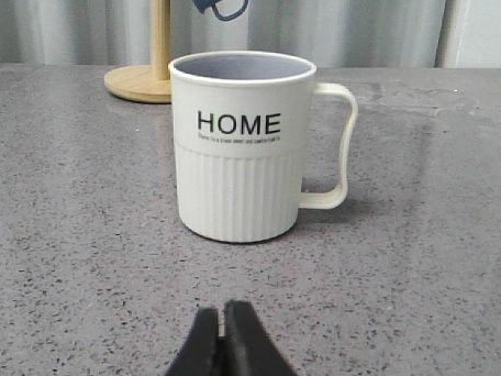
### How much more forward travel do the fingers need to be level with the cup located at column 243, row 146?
about 0.183m

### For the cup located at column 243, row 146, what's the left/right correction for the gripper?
right by 0.011m

